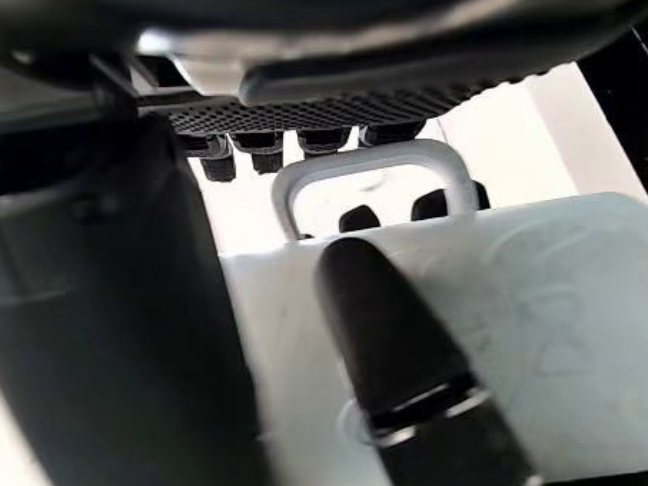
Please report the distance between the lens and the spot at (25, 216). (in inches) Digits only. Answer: 1.7
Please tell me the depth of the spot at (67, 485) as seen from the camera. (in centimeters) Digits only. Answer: 5.7
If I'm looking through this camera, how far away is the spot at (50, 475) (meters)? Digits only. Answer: 0.056
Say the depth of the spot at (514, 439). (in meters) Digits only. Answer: 0.064
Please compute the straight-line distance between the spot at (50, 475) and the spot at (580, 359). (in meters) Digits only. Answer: 0.103
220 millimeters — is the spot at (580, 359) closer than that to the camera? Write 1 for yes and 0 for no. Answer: 1
